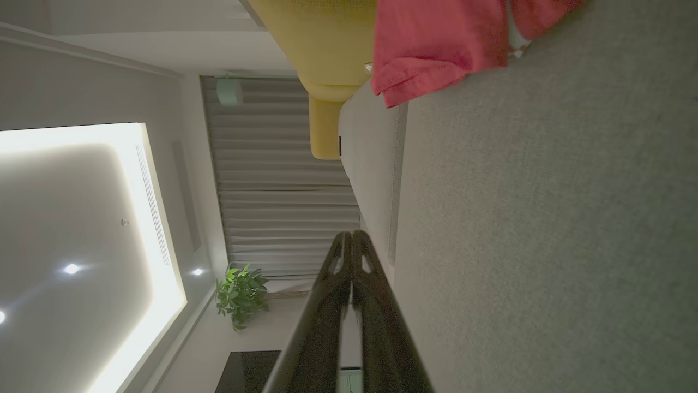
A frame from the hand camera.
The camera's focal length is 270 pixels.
Question: Is the spot at pixel (393, 26) nearer to the camera than the spot at pixel (64, 56), or the other way round?
Answer: the spot at pixel (393, 26)

Question: Give me the range from the camera to the spot at pixel (246, 99). Give it in m.
Answer: approx. 3.50 m

Question: What distance is the spot at pixel (190, 204) from the camera at? Give it in m.
Answer: approx. 3.61 m

Question: How far is the spot at pixel (302, 126) from me, looking through this camera? Give it in m.
Answer: approx. 3.67 m

Question: whether the spot at pixel (83, 90) is farther from the viewer than the spot at pixel (150, 189)
Answer: no

Question: The spot at pixel (246, 99) from the spot at pixel (150, 189), distance? Give it in m.
Answer: approx. 1.63 m

Question: Find the distance between the spot at pixel (190, 204) and the spot at pixel (393, 26). Give it in m.
Answer: approx. 4.05 m

